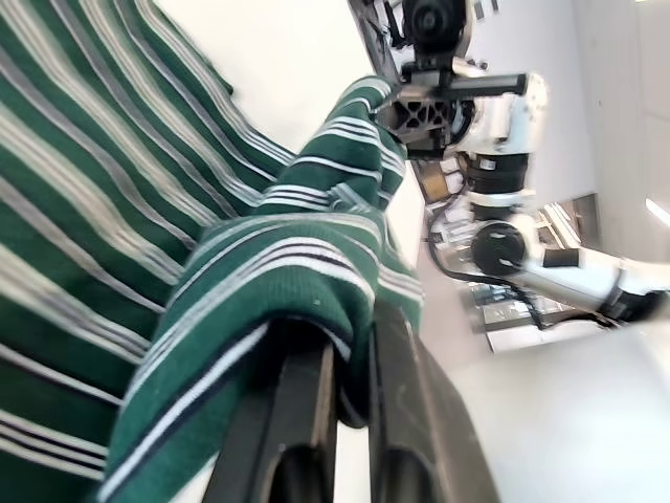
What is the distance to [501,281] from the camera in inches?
14.68

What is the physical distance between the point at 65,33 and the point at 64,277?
113 millimetres

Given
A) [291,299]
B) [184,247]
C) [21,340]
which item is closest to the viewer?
[291,299]

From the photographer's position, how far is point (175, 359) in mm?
71

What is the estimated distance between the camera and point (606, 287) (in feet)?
1.120

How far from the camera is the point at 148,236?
151 mm

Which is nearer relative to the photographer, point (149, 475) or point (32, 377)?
point (149, 475)

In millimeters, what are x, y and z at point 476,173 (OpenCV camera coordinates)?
(136, -101, 321)

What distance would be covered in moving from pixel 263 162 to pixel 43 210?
0.479 feet

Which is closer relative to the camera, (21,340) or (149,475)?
(149,475)

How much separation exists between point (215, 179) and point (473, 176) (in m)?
0.249

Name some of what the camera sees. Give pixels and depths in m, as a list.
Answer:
- fabric (284, 272): 0.071 m

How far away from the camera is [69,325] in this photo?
0.389ft

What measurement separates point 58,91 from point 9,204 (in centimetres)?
5.7

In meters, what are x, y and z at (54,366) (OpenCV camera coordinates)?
(-0.102, 0.033, 0.112)

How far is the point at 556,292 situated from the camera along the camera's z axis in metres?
0.360

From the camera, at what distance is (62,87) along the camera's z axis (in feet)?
0.440

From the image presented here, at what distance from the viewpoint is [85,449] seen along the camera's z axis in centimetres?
11.4
